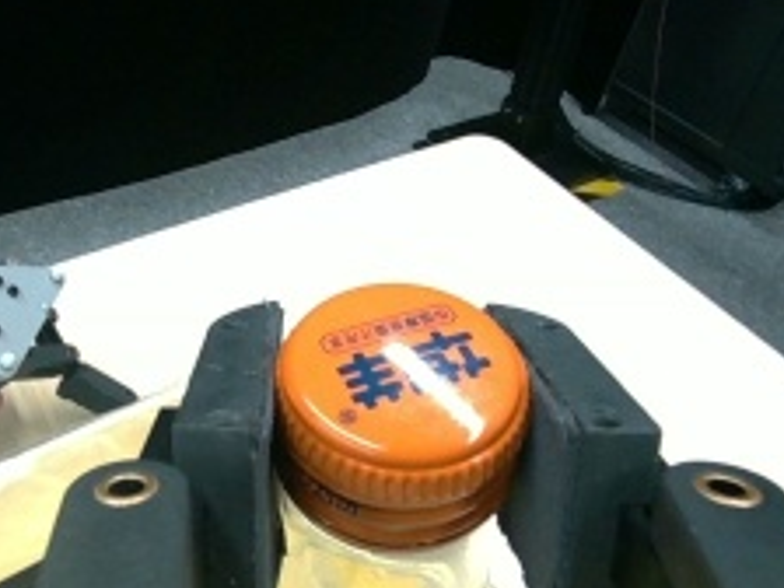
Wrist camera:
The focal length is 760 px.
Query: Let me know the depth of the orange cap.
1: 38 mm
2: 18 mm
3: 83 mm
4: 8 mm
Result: 3
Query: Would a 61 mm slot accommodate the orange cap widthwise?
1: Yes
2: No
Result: 1
